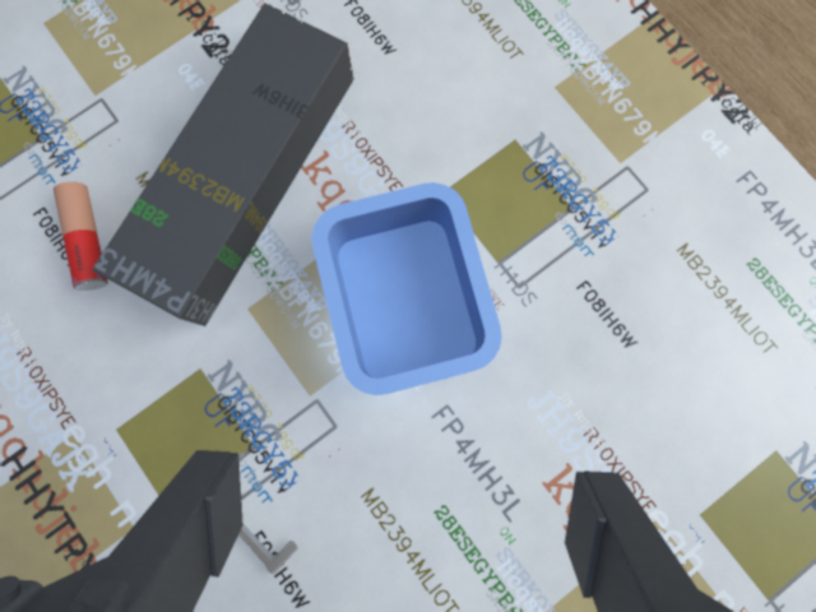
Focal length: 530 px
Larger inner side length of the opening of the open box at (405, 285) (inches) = 2.7
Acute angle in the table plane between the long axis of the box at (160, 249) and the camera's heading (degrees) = 30
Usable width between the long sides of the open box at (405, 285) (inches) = 2.1
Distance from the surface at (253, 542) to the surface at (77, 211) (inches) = 6.8
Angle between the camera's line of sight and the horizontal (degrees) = 81
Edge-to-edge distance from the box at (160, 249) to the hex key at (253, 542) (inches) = 3.2
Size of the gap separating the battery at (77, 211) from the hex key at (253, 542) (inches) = 4.6
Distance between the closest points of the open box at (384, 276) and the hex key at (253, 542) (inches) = 2.9
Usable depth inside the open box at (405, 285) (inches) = 1.2
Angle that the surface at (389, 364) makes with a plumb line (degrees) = 90
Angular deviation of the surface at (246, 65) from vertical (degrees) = 90
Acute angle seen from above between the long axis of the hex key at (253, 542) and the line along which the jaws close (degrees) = 41
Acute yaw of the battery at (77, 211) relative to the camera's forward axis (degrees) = 15
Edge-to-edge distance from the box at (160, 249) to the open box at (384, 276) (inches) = 1.3
